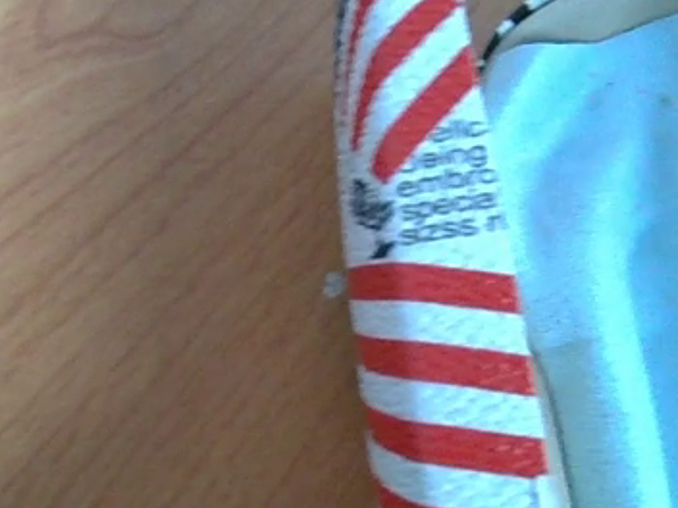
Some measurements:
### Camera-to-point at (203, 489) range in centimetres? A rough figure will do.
Close to 11 cm.

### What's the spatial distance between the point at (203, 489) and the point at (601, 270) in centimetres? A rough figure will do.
Around 7 cm, point to point.

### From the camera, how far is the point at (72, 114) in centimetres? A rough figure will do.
Somewhere near 12 cm.

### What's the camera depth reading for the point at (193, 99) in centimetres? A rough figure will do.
Looks like 13 cm.

